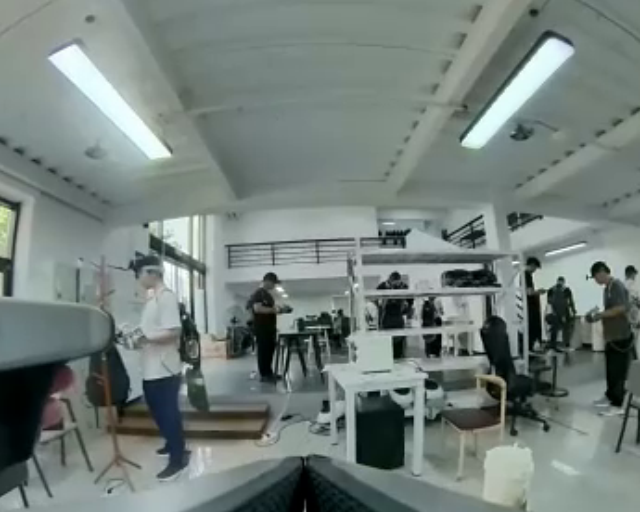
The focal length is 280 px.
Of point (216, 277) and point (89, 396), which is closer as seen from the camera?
point (89, 396)

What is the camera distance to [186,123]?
6.524 feet

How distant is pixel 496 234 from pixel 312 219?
293.6 centimetres

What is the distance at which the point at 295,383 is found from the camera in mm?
3705

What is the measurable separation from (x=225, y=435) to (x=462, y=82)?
11.828 feet

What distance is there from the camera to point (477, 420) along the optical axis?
1.599 meters

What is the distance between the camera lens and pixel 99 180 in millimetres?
2704

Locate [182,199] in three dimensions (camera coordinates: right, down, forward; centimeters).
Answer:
(-168.1, -75.0, 330.1)

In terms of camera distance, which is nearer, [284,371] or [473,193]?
[473,193]

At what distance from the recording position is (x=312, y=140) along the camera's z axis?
2.708 meters

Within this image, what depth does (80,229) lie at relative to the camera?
2720 millimetres

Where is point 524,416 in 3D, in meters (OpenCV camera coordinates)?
(2.147, 1.534, 2.213)

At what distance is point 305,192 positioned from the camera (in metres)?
3.512

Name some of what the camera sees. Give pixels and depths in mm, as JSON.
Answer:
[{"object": "white desk", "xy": [394, 375], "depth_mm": 1792}, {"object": "chair", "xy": [479, 416], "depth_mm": 1659}]

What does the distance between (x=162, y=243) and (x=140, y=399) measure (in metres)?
2.635

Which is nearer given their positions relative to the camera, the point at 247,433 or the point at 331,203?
the point at 247,433

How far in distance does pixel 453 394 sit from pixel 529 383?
1.008 m

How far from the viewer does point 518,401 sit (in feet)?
7.787
